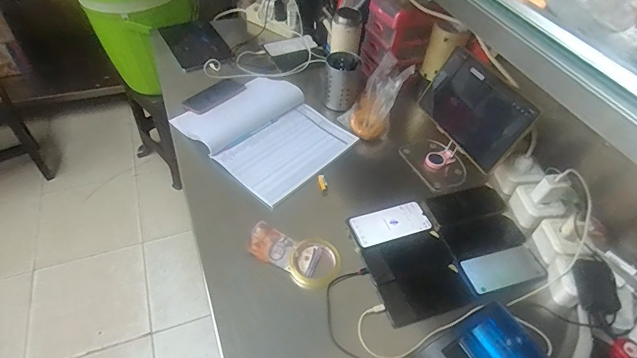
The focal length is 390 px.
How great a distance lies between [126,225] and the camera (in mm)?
1602

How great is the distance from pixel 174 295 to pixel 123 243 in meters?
0.323

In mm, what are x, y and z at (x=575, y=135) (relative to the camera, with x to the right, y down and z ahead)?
(586, -100, 894)

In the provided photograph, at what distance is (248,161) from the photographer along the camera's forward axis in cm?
89.4

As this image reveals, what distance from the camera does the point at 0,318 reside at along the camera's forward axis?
4.404 feet

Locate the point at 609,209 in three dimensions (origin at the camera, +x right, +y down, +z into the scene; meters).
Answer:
(0.599, 0.063, 0.806)

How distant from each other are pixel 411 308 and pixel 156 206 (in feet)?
4.217

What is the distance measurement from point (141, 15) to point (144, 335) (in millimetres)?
1068

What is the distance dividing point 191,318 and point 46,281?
0.565 metres

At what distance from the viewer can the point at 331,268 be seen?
723mm

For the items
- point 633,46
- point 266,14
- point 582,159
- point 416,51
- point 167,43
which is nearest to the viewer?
point 633,46

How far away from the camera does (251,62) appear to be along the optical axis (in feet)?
3.822

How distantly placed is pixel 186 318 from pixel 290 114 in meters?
0.857

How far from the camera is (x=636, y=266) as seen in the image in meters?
0.748

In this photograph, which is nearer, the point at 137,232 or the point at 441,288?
the point at 441,288

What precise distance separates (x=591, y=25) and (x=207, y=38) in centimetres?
132.1

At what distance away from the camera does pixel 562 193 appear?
805 millimetres

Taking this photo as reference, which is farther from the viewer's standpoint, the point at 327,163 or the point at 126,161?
the point at 126,161

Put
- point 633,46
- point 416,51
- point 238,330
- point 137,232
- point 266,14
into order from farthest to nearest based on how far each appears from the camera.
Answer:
point 137,232, point 266,14, point 416,51, point 238,330, point 633,46

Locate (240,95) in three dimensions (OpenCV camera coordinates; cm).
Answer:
(-20.8, -22.4, 104.7)

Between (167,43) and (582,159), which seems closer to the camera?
(582,159)

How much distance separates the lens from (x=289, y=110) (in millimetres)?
1004

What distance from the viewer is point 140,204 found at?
1.642m
